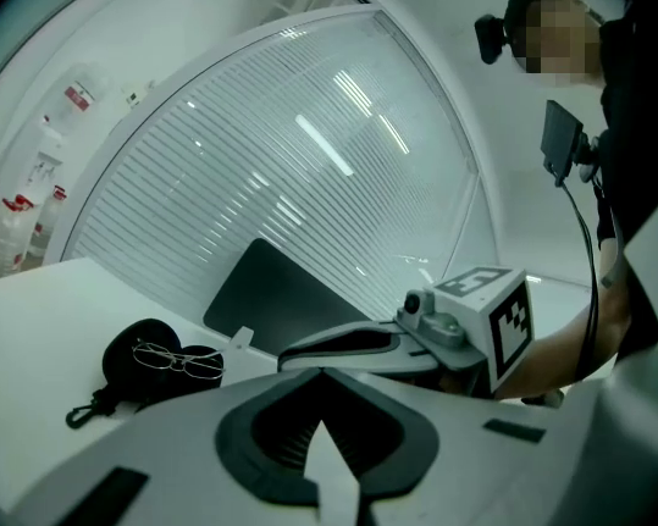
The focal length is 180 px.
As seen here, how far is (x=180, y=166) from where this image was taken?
30.4 centimetres

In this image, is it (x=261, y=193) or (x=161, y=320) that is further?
(x=261, y=193)

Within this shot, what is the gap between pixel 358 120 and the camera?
528 mm

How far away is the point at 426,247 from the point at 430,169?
362mm

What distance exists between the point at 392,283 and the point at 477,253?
0.982 meters

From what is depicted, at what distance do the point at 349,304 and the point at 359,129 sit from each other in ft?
1.824

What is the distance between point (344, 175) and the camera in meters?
0.524

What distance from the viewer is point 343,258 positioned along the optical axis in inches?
21.40

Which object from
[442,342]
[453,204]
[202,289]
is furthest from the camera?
[453,204]

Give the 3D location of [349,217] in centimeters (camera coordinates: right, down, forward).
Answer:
(6.2, -13.5, 54.5)

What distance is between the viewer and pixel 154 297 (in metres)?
0.298

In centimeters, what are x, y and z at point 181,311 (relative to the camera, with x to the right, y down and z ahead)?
(-32.6, 10.3, 32.9)

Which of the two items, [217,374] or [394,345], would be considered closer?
[394,345]

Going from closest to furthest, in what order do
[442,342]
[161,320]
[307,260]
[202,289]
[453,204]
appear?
[442,342] → [161,320] → [202,289] → [307,260] → [453,204]

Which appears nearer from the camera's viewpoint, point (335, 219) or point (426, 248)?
point (335, 219)

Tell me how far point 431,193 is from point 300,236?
0.660 meters

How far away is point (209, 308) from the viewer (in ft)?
1.111

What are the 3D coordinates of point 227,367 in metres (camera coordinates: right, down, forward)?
(-0.185, 0.191, 0.279)

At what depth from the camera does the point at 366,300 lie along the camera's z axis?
1.990ft

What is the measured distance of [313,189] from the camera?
0.477 m

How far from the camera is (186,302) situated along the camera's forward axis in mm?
335

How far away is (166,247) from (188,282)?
0.090 m

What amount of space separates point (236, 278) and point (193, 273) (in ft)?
0.328
